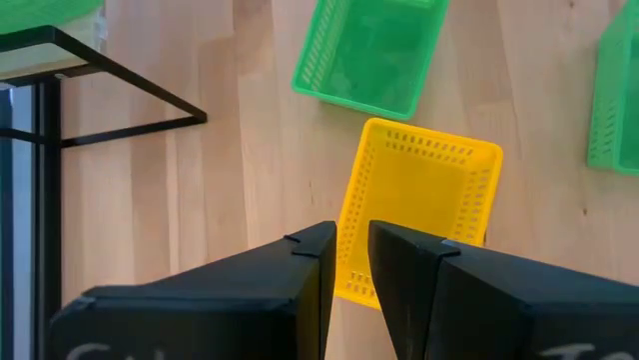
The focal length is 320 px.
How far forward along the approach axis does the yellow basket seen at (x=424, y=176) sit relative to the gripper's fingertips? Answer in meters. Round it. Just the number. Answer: 0.21
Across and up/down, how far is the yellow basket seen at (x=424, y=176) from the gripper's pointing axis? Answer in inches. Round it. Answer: right by 4; down by 2
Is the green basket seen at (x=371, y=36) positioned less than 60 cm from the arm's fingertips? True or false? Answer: true
